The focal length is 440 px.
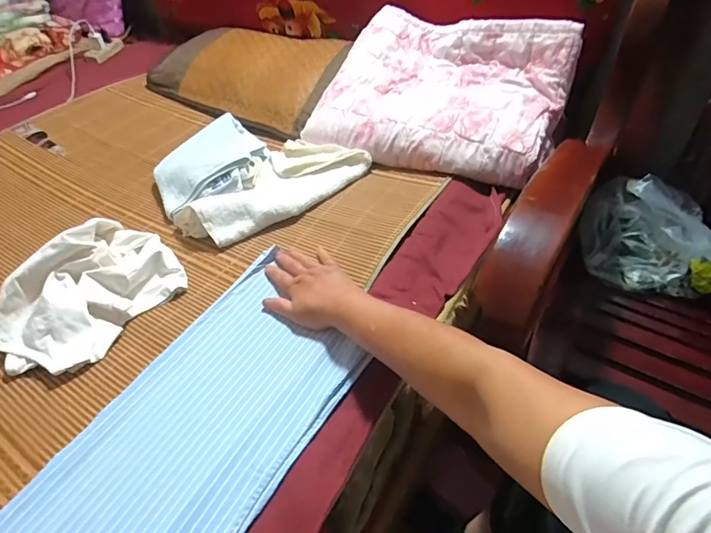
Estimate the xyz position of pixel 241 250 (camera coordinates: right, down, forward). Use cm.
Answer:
(-18.7, -2.6, 71.4)

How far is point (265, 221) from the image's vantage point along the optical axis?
73.0 cm

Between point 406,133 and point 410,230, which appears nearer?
point 410,230

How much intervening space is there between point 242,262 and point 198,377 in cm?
20.5

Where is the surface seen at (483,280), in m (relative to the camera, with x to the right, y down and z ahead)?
(0.149, 0.016, 0.520)

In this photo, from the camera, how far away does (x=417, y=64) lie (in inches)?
35.58

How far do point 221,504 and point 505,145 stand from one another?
65.4 centimetres

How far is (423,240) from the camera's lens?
0.67 m

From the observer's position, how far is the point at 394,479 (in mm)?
593

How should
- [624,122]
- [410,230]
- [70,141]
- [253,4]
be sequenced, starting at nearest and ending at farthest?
[410,230] < [624,122] < [70,141] < [253,4]

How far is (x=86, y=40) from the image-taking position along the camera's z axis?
1.39 meters

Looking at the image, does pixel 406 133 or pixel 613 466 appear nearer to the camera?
pixel 613 466

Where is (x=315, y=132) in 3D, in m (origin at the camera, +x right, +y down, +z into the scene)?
(-0.079, -0.266, 0.867)

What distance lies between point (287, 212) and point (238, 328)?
8.98 inches

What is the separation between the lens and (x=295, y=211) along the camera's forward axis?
0.74 m

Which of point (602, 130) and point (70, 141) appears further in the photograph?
point (70, 141)

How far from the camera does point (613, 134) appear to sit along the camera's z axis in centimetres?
77.9

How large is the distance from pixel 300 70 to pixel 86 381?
778mm

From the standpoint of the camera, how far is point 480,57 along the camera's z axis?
2.846 ft

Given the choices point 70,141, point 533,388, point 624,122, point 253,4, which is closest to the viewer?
point 533,388

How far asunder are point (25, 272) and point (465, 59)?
84.1 cm

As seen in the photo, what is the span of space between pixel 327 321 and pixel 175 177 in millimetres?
444

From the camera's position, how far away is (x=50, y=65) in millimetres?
1327
